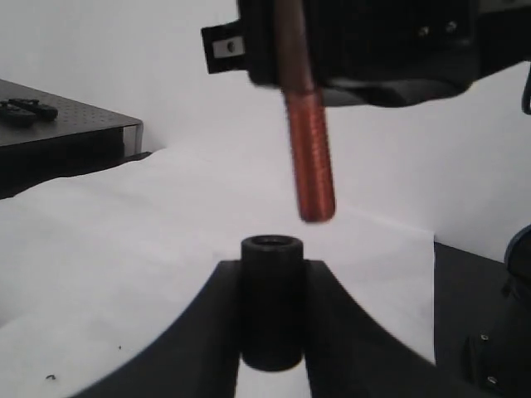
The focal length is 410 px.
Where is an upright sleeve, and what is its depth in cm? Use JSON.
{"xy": [273, 269], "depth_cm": 10.3}
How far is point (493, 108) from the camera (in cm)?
64.5
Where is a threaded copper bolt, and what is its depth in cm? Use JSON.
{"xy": [309, 141], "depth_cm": 13.4}
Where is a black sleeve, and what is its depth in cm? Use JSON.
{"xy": [273, 303], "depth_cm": 10.4}
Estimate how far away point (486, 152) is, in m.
0.663
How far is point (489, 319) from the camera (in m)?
0.513
